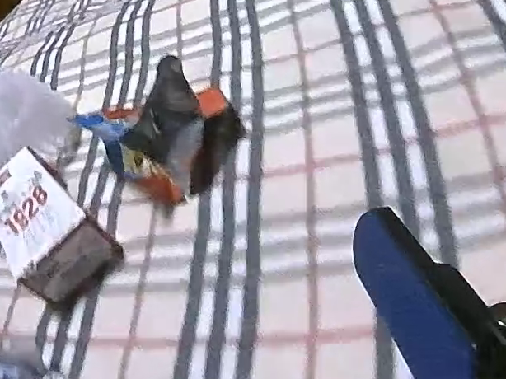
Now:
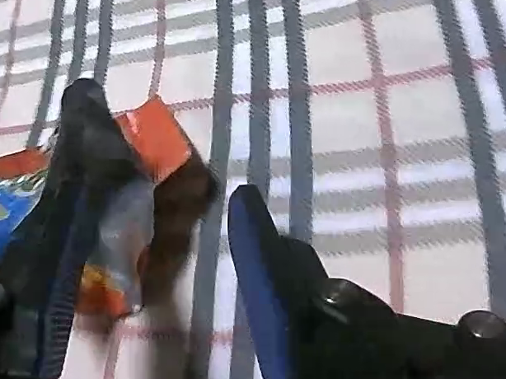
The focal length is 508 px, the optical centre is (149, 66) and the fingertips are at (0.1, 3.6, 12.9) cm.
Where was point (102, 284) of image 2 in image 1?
[168, 179]
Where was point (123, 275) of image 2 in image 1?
[180, 176]
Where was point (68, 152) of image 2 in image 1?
[154, 106]
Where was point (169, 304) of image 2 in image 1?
[206, 196]
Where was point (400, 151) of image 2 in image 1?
[310, 83]
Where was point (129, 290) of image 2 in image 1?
[183, 185]
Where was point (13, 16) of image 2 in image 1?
[83, 50]
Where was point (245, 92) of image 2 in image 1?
[228, 70]
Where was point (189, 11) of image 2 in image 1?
[196, 34]
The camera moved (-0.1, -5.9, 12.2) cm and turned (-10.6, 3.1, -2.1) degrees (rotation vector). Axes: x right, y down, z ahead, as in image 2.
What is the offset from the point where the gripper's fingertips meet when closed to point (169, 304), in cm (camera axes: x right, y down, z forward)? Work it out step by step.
Same point in image 1: (206, 196)
Lens distortion: too large to triangulate
Depth by eye ≈ 13.2 cm
Right of the camera ≈ 0.6 cm
Down from the camera ≈ 6.7 cm
From the fingertips = (right, down, depth) - fingertips = (0.6, 6.7, 13.2) - (0.1, 3.6, 12.9) = (0.5, 3.1, 0.3) cm
Between the fingers? no
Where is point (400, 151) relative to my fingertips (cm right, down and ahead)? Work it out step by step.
Same point in image 1: (310, 83)
Lens distortion: noticeable, but triangulation still works here
Without the rotation = (310, 83) rotated by (10.6, -3.1, 2.1) degrees = (283, -6)
Shift in y = -6 - 151 = -157 px
Pixels from centre = -6 - 66 = -72 px
Depth = (focal length · move down - pixels from centre · move ahead) / shift = (508 · (-5.9) - (-72) · 12.2) / (-157) = (-2997.2 - (-878.4)) / (-157) = -2118.8 / (-157) = 13.5 cm
Right of the camera ≈ 7.4 cm
Down from the camera ≈ 2.5 cm
From the fingertips = (right, down, depth) - fingertips = (7.4, 2.5, 13.5) - (0.1, 3.6, 12.9) = (7.3, -1.1, 0.6) cm
Between the fingers? no
